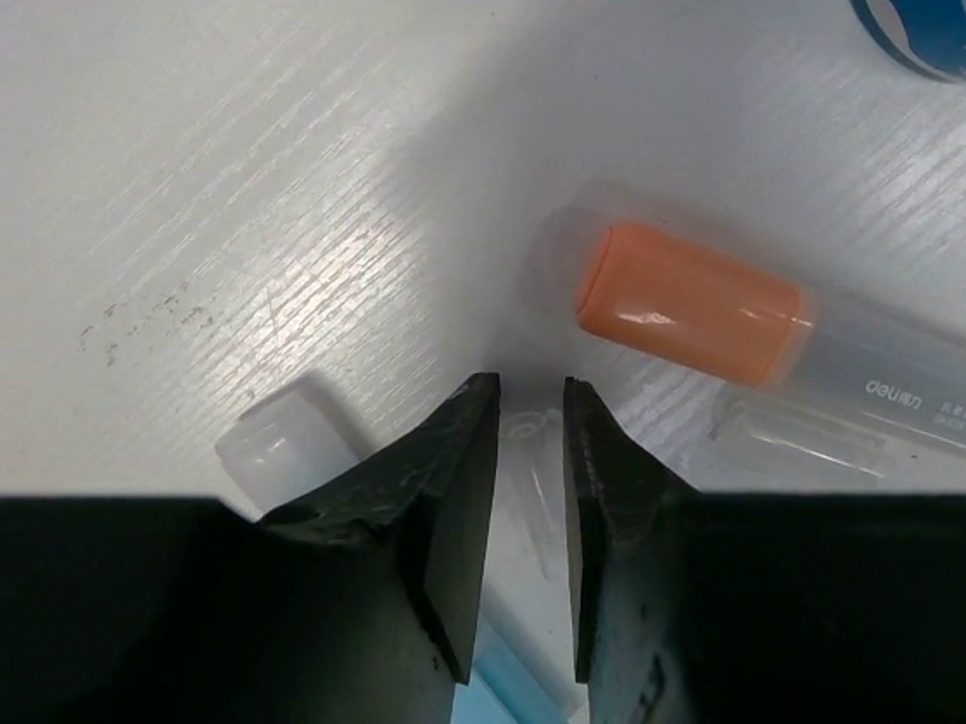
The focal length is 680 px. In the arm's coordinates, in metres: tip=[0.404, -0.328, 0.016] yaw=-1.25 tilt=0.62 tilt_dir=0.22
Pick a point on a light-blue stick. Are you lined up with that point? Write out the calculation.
Light-blue stick: at (505, 681)
Going straight down, the gripper lands at: (525, 389)
Gap right in the picture ~ -0.006 m
Gap up in the picture ~ -0.073 m
Picture right, in the arm's axes = (cos(yaw), sin(yaw)) = (cos(-1.25), sin(-1.25)) = (0.315, -0.949)
Picture up, in the arm's axes = (-sin(yaw), cos(yaw)) = (0.949, 0.315)
Move = gap right * picture right + gap up * picture up = -0.006 * (0.315, -0.949) + (-0.073) * (0.949, 0.315) = (-0.071, -0.017) m
Target = tip + move = (0.404, -0.328) + (-0.071, -0.017) = (0.333, -0.345) m
Distance to move = sqrt((-0.071)**2 + (-0.017)**2) = 0.073 m
Lined up (within 0.02 m)? 0.073 >= 0.02, so no
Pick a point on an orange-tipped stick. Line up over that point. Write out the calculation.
Orange-tipped stick: at (692, 303)
Going straight down, the gripper lands at: (525, 389)
Gap right in the picture ~ 0.031 m
Gap up in the picture ~ 0.024 m
Picture right, in the arm's axes = (cos(yaw), sin(yaw)) = (cos(-1.25), sin(-1.25)) = (0.315, -0.949)
Picture up, in the arm's axes = (-sin(yaw), cos(yaw)) = (0.949, 0.315)
Move = gap right * picture right + gap up * picture up = 0.031 * (0.315, -0.949) + 0.024 * (0.949, 0.315) = (0.033, -0.022) m
Target = tip + move = (0.404, -0.328) + (0.033, -0.022) = (0.437, -0.350) m
Distance to move = sqrt(0.033**2 + (-0.022)**2) = 0.040 m
Lined up to begin with (within 0.02 m)? 0.040 >= 0.02, so no
